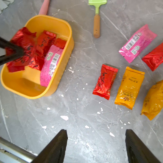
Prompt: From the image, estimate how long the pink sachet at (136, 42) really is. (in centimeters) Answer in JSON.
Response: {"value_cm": 12.7}

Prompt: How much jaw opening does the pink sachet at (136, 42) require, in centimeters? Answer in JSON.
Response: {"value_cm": 5.6}

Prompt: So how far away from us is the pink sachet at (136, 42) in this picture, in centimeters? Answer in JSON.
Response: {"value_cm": 29.0}

